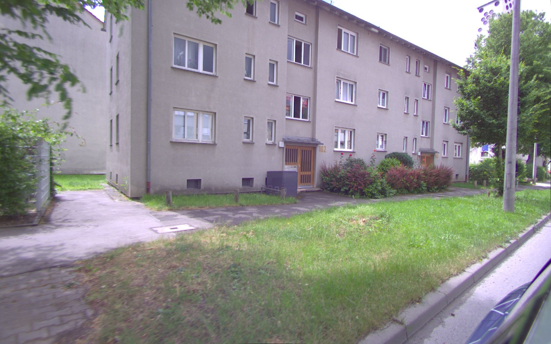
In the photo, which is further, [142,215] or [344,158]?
[344,158]

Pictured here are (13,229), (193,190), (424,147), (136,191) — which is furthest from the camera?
(424,147)

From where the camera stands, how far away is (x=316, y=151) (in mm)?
14452

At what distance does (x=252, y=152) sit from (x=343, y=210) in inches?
237

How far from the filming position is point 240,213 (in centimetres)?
768

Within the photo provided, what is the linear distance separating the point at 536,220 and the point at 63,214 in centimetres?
1196

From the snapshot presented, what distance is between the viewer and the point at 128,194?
32.2 feet

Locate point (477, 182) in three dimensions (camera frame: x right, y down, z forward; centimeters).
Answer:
(1417, 90, 1962)

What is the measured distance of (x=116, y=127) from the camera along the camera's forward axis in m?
13.0

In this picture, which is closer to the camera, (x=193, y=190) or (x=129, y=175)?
(x=129, y=175)

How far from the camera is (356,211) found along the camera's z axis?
7107mm

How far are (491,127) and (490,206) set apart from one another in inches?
165

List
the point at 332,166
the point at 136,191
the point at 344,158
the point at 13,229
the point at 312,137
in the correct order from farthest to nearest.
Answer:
the point at 344,158
the point at 312,137
the point at 332,166
the point at 136,191
the point at 13,229

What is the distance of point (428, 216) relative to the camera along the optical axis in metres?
6.74

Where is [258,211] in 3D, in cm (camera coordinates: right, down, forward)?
(-36, 116, 796)

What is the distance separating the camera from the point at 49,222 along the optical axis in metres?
5.83

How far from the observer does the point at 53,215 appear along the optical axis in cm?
660

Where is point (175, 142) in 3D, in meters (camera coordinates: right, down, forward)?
(-3.53, -0.93, 10.46)

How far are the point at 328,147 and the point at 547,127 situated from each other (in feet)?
58.7

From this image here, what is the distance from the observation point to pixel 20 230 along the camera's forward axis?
5239 millimetres

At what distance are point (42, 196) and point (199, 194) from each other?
4394 millimetres

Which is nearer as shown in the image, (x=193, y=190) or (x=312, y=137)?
(x=193, y=190)

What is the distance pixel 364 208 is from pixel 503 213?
12.5 ft
